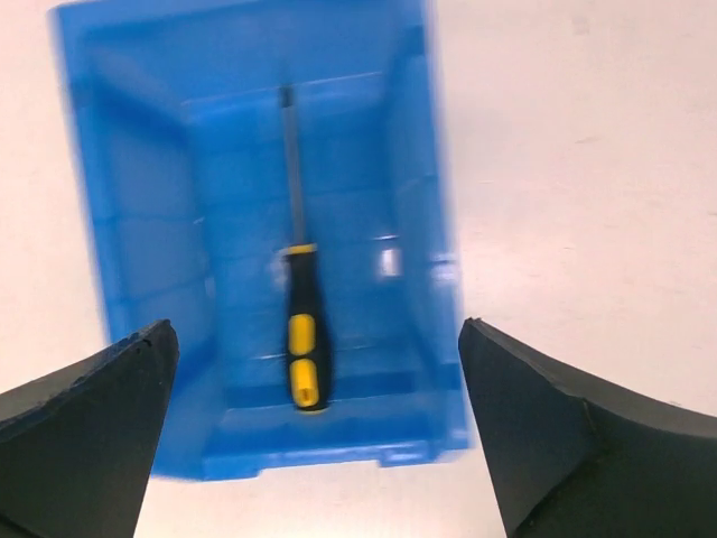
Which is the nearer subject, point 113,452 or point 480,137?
point 113,452

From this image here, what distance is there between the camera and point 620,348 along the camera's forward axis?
1.026ft

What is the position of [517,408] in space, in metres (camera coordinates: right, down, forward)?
(0.035, 0.031, 0.110)

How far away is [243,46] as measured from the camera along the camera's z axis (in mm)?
233

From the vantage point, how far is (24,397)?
0.085 metres

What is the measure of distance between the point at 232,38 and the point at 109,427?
0.190 metres

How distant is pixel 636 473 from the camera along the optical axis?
0.068 metres

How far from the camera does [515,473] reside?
111 millimetres

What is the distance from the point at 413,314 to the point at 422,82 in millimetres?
137

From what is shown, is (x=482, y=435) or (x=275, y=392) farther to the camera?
(x=275, y=392)

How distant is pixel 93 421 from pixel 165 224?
7.08 inches

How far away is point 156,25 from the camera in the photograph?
0.202 meters

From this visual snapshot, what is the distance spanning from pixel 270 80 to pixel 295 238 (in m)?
0.095

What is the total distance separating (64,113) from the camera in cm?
30.3

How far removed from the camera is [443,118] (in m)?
0.300

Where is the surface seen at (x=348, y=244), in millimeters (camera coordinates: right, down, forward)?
(-7, -15, 307)

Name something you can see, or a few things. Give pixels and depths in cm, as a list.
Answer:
- bin [140, 246]: 22.9 cm
- screwdriver [305, 337]: 29.0 cm

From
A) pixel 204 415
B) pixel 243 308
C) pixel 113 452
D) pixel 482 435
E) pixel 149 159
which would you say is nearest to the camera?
pixel 113 452
